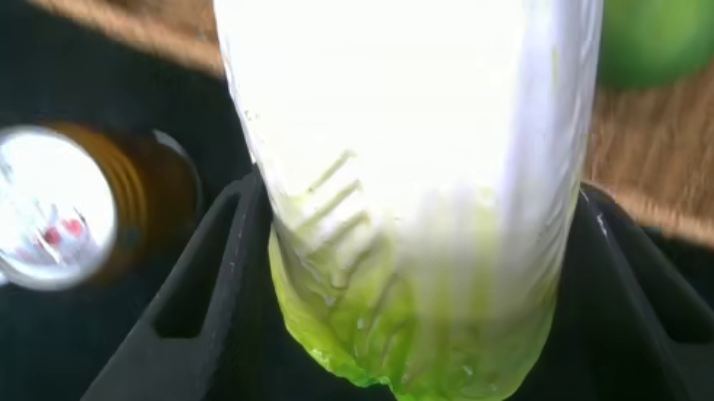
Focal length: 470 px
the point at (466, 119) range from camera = 8.2 cm
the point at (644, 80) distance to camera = 22.0 cm
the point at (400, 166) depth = 8.7 cm
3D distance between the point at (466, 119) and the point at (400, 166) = 1.4 cm
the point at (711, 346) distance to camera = 7.3 cm
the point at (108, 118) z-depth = 26.8 cm
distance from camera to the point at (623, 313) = 8.5 cm
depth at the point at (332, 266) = 9.9 cm
